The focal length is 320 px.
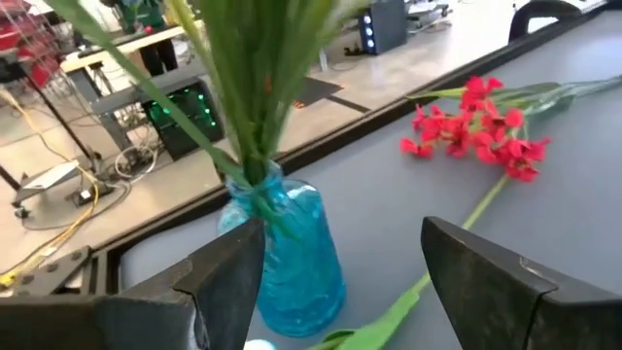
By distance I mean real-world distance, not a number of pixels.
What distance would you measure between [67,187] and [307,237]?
301.6 centimetres

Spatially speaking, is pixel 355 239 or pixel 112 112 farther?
pixel 112 112

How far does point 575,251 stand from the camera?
206 millimetres

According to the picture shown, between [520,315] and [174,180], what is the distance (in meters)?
2.300

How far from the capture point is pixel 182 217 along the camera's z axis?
0.316 meters

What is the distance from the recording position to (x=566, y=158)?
0.277 meters

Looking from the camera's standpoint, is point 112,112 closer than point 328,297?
No

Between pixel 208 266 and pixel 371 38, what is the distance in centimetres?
336.6

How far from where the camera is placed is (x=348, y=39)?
11.254 feet

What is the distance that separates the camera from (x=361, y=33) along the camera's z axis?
10.353ft

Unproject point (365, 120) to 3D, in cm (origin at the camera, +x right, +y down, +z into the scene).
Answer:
(6.4, -7.1, 38.9)

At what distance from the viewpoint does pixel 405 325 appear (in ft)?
0.634

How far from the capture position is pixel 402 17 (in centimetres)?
312.7

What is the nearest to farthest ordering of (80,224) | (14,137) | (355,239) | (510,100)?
1. (355,239)
2. (510,100)
3. (80,224)
4. (14,137)

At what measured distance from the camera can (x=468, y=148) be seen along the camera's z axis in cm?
32.0

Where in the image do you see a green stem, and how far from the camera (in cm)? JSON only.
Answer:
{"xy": [408, 297], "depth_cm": 20.7}

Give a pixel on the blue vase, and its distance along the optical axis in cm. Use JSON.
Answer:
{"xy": [291, 258], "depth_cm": 17.3}

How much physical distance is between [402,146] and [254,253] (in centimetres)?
27.6

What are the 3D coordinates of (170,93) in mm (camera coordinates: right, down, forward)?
(-1029, -602, 2244)
